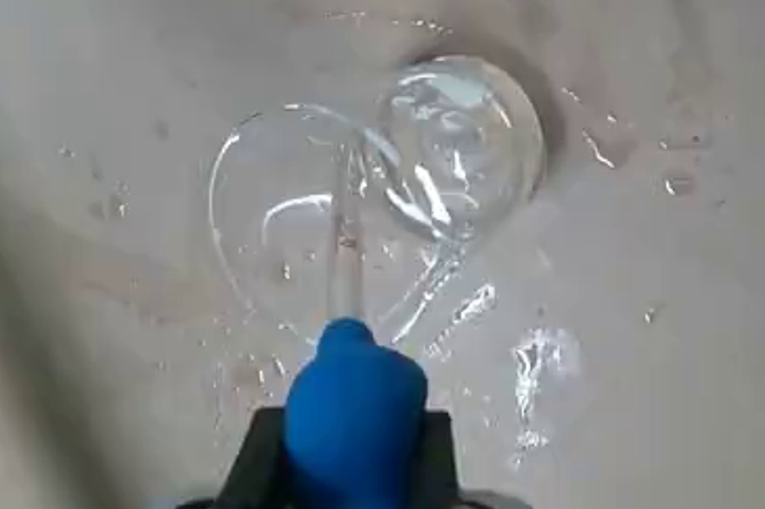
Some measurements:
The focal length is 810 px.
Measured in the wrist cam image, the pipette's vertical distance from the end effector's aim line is 0.015 meters up.
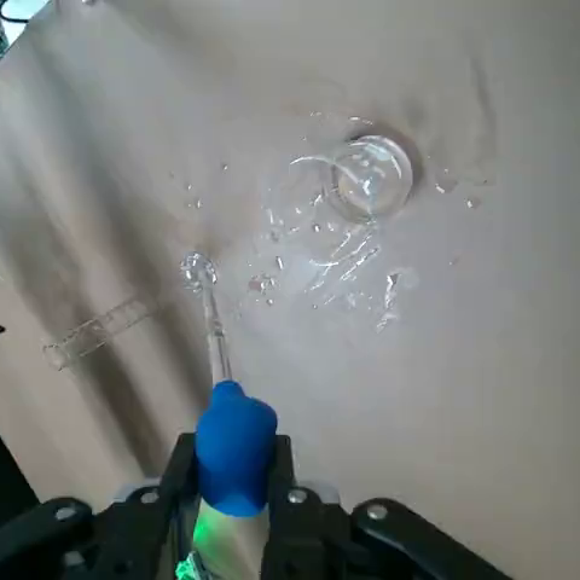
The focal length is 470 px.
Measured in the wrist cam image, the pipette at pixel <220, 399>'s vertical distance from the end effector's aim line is 0.020 meters up.
